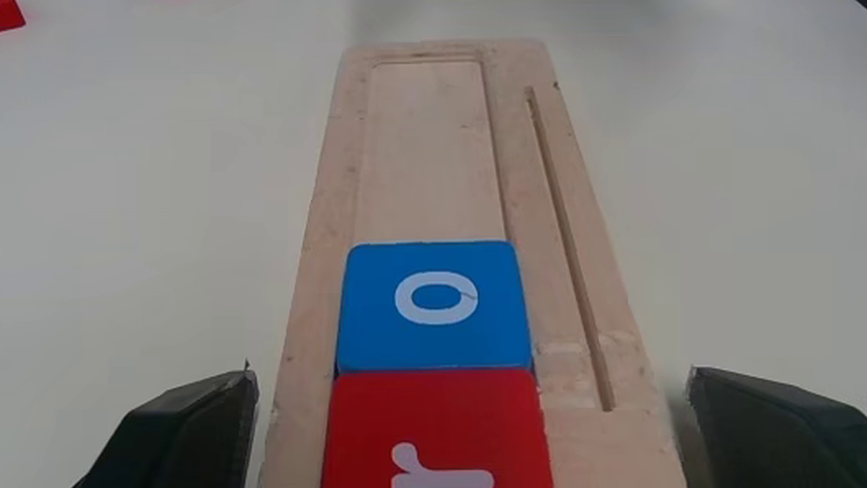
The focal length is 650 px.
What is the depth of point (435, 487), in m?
0.09
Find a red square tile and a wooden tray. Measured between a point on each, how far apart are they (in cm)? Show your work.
Red square tile: at (439, 478), depth ≈ 8.7 cm
Wooden tray: at (449, 143), depth ≈ 16.1 cm
Difference in the image plane ≈ 6.6 cm
Depth difference = 16.1 - 8.7 = 7.4 cm
Straight-line distance = sqrt(difference in the image plane^2 + depth difference^2) = sqrt(6.6^2 + 7.4^2) = 9.9 cm
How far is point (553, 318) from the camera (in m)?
0.12
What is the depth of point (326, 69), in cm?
20.1
